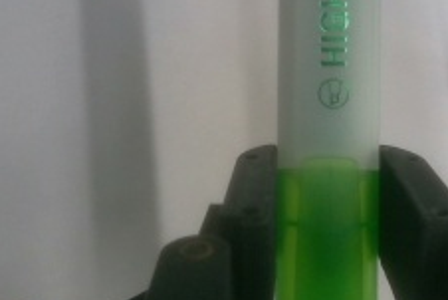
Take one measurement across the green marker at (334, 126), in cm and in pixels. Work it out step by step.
True size ≈ 1.9 cm
Opposite edges: (280, 126), (377, 127)
Apparent size = sqrt((377 - 280)^2 + (127 - 126)^2) = 97 px
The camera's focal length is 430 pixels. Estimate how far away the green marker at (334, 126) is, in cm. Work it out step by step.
Depth = focal length * true size / apparent size = 430 * 1.9 / 97 = 8.4 cm
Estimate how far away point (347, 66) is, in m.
0.08
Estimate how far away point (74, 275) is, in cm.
12.5
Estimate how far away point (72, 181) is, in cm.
12.9
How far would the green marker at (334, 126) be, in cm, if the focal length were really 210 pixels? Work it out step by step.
Depth = focal length * true size / apparent size = 210 * 1.9 / 97 = 4.1 cm
